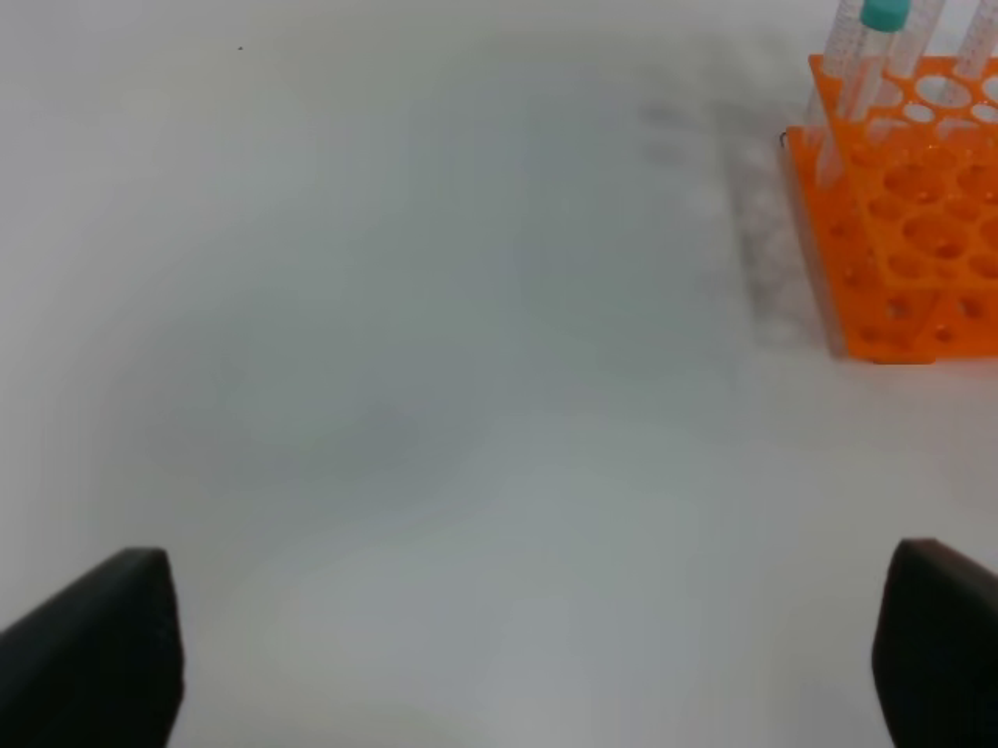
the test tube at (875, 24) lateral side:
right
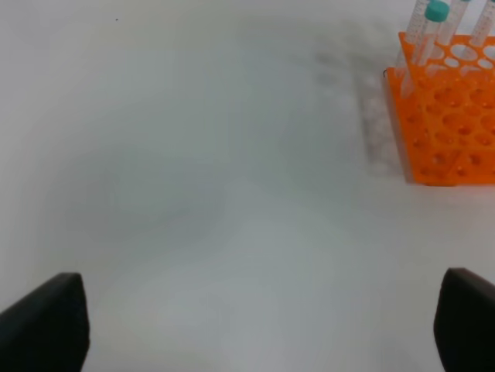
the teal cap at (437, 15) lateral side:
right
